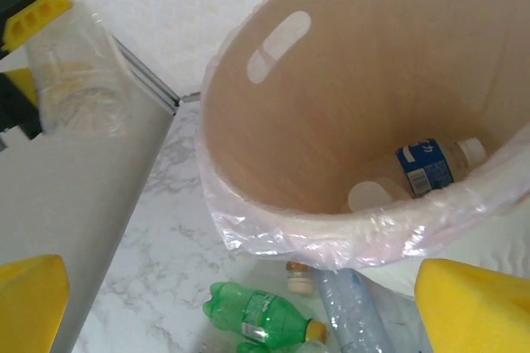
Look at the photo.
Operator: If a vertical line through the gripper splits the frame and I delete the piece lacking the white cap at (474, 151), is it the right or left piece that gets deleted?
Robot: Left.
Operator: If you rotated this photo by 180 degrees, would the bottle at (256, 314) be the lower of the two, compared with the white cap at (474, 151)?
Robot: No.
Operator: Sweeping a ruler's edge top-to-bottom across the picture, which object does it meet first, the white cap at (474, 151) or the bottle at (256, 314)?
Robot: The white cap.
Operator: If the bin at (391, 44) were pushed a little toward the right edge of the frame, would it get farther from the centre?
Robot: Yes.
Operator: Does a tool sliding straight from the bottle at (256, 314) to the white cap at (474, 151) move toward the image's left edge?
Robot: No.
